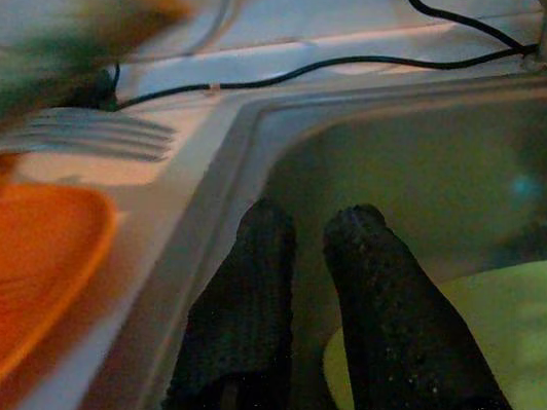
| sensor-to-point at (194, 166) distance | 0.257 m |
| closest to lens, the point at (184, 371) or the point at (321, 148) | the point at (184, 371) |
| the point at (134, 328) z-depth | 0.139 m |
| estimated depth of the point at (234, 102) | 0.359 m |
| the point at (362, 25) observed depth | 0.364 m |
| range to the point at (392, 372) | 0.060 m |
